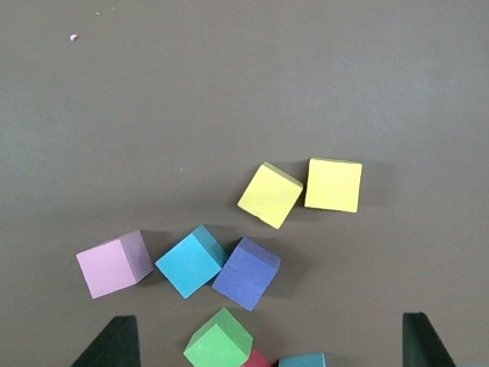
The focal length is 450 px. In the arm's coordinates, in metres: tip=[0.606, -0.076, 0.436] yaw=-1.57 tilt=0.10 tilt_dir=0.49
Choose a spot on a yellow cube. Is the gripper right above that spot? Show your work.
Yellow cube: at (268, 200)
Going straight down, the gripper lands at: (305, 197)
Gap right in the picture ≈ -0.044 m
Gap up in the picture ≈ -0.003 m
Picture right, in the arm's axes = (cos(yaw), sin(yaw)) = (cos(-1.57), sin(-1.57)) = (0.001, -1.000)
Picture up, in the arm's axes = (-sin(yaw), cos(yaw)) = (1.000, 0.001)
Move = gap right * picture right + gap up * picture up = -0.044 * (0.001, -1.000) + (-0.003) * (1.000, 0.001) = (-0.003, 0.044) m
Target = tip + move = (0.606, -0.076) + (-0.003, 0.044) = (0.603, -0.032) m
Length of the move = sqrt((-0.003)^2 + 0.044^2) = 0.044 m
Lined up (within 0.02 m)? 0.044 >= 0.02, so no
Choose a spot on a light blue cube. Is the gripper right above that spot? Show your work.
Light blue cube: at (196, 259)
Going straight down, the gripper lands at: (305, 197)
Gap right in the picture ≈ -0.135 m
Gap up in the picture ≈ -0.075 m
Picture right, in the arm's axes = (cos(yaw), sin(yaw)) = (cos(-1.57), sin(-1.57)) = (0.001, -1.000)
Picture up, in the arm's axes = (-sin(yaw), cos(yaw)) = (1.000, 0.001)
Move = gap right * picture right + gap up * picture up = -0.135 * (0.001, -1.000) + (-0.075) * (1.000, 0.001) = (-0.075, 0.135) m
Target = tip + move = (0.606, -0.076) + (-0.075, 0.135) = (0.531, 0.059) m
Length of the move = sqrt((-0.075)^2 + 0.135^2) = 0.154 m
Lined up (within 0.02 m)? 0.154 >= 0.02, so no
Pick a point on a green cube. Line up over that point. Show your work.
Green cube: at (220, 346)
Going straight down, the gripper lands at: (305, 197)
Gap right in the picture ≈ -0.109 m
Gap up in the picture ≈ -0.186 m
Picture right, in the arm's axes = (cos(yaw), sin(yaw)) = (cos(-1.57), sin(-1.57)) = (0.001, -1.000)
Picture up, in the arm's axes = (-sin(yaw), cos(yaw)) = (1.000, 0.001)
Move = gap right * picture right + gap up * picture up = -0.109 * (0.001, -1.000) + (-0.186) * (1.000, 0.001) = (-0.186, 0.109) m
Target = tip + move = (0.606, -0.076) + (-0.186, 0.109) = (0.420, 0.033) m
Length of the move = sqrt((-0.186)^2 + 0.109^2) = 0.216 m
Lined up before moving (within 0.02 m)? 0.216 >= 0.02, so no
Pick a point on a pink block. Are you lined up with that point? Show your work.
Pink block: at (114, 265)
Going straight down, the gripper lands at: (305, 197)
Gap right in the picture ≈ -0.235 m
Gap up in the picture ≈ -0.080 m
Picture right, in the arm's axes = (cos(yaw), sin(yaw)) = (cos(-1.57), sin(-1.57)) = (0.001, -1.000)
Picture up, in the arm's axes = (-sin(yaw), cos(yaw)) = (1.000, 0.001)
Move = gap right * picture right + gap up * picture up = -0.235 * (0.001, -1.000) + (-0.080) * (1.000, 0.001) = (-0.080, 0.235) m
Target = tip + move = (0.606, -0.076) + (-0.080, 0.235) = (0.526, 0.159) m
Length of the move = sqrt((-0.080)^2 + 0.235^2) = 0.248 m
Lined up (within 0.02 m)? 0.248 >= 0.02, so no
